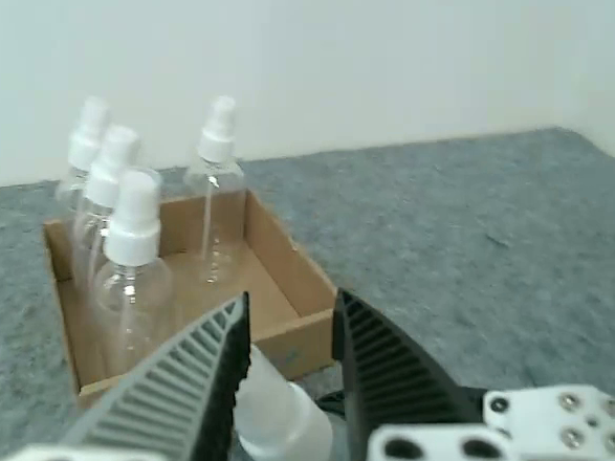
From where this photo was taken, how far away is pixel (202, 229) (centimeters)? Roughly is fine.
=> The depth is 40 centimeters.
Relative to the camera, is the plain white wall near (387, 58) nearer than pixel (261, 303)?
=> No
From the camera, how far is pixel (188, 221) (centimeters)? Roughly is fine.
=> Somewhere near 39 centimeters.
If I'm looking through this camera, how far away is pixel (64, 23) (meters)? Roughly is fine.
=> Close to 0.42 meters.
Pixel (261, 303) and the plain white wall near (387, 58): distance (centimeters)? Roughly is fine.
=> Estimated: 37 centimeters.
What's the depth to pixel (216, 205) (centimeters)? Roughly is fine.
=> About 39 centimeters from the camera.
